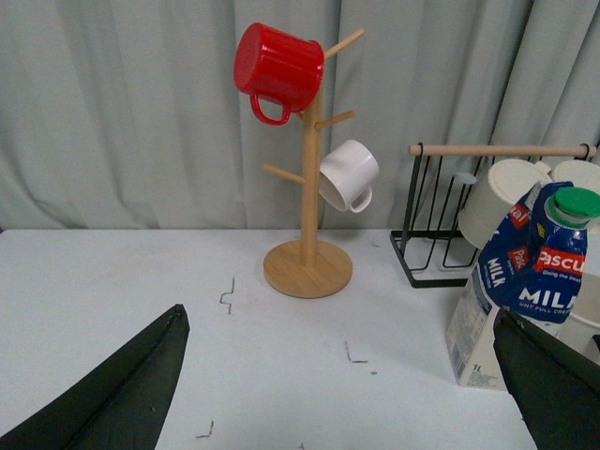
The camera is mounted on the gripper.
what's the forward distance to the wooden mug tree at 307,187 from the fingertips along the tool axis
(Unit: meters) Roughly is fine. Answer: 0.35 m forward.
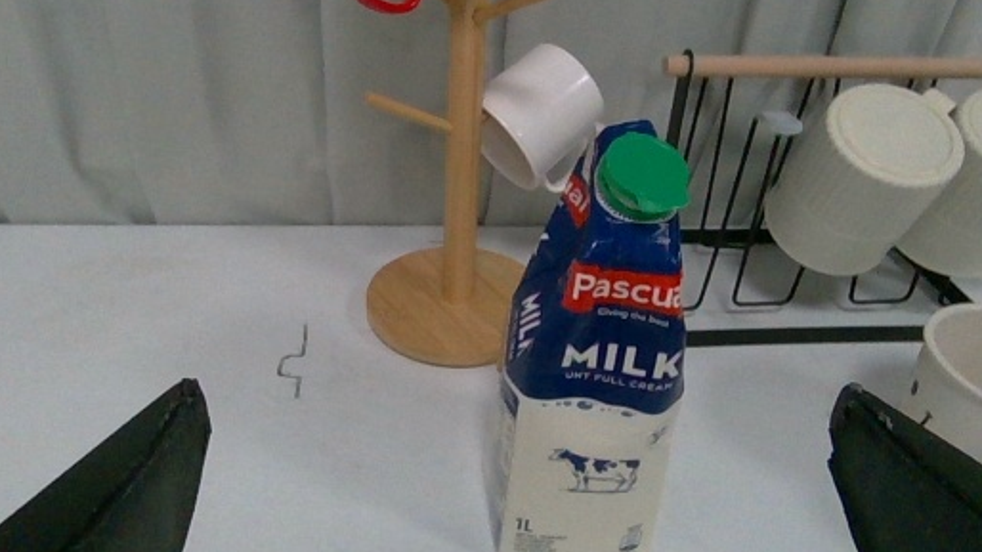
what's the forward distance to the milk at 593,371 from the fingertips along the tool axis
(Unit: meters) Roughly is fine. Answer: 0.15 m forward.
